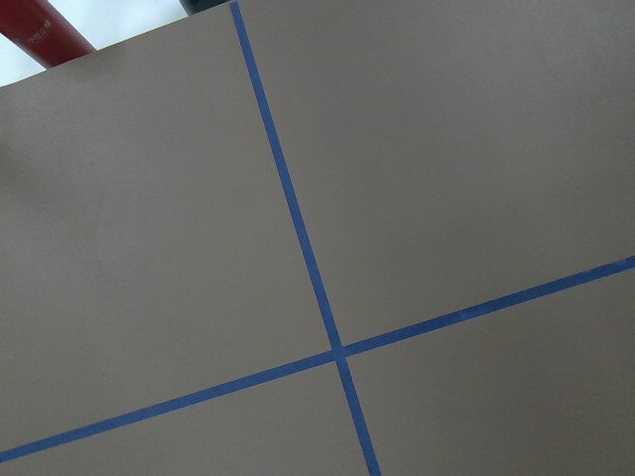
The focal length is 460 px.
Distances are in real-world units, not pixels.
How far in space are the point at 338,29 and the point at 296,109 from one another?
10.0 centimetres

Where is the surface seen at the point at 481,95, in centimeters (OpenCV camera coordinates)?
(16.2, -14.3, 45.6)

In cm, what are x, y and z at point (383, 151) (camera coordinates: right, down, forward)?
(6.5, -8.9, 45.8)

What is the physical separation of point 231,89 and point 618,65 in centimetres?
38.6

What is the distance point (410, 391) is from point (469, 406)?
52mm

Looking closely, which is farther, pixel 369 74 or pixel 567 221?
pixel 369 74

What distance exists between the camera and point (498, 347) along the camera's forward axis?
0.408 meters

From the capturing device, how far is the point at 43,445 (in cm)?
44.6

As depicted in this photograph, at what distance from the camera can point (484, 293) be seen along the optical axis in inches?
16.50

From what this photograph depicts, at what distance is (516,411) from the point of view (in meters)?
0.396

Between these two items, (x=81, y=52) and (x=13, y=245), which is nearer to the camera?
(x=13, y=245)

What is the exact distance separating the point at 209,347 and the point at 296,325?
0.283 ft

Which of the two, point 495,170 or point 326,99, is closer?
point 495,170

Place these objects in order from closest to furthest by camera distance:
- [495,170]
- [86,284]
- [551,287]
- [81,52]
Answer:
[551,287] → [495,170] → [86,284] → [81,52]

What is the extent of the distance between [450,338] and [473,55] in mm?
282

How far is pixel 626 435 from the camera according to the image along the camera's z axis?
381mm

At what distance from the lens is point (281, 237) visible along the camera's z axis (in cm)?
45.5

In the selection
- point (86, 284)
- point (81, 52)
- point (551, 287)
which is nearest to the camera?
point (551, 287)

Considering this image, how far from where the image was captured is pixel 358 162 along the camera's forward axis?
45.9 centimetres

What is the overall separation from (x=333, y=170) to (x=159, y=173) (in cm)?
18.4

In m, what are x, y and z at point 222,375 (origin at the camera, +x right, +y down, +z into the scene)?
(-0.090, 0.127, 0.436)

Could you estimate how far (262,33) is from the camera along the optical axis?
50.1 cm

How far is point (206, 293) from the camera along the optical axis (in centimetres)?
45.4
